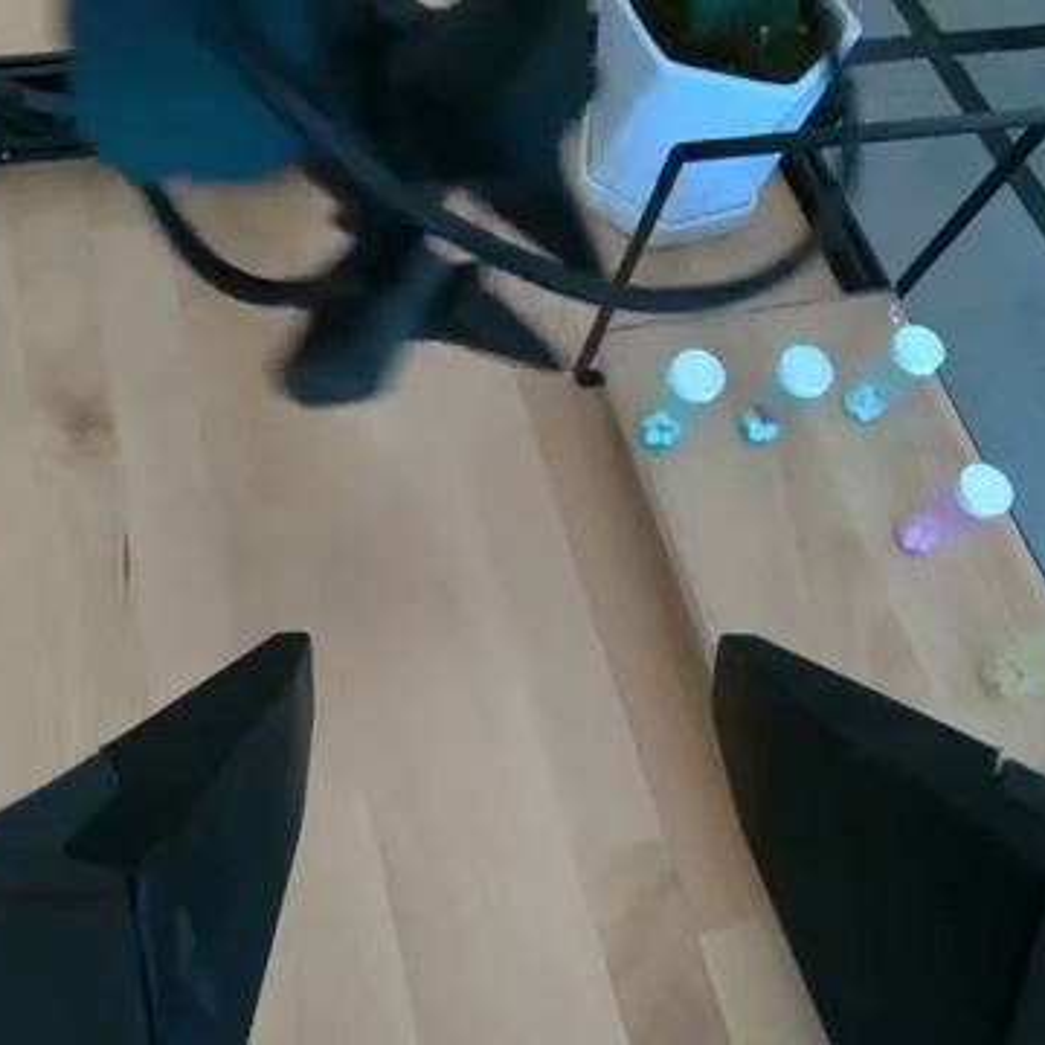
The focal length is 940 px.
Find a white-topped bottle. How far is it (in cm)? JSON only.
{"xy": [802, 375], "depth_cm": 46.4}
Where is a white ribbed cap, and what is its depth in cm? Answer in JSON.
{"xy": [698, 375], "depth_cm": 45.7}
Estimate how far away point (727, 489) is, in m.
0.50
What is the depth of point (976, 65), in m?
2.07
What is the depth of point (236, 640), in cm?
48.8
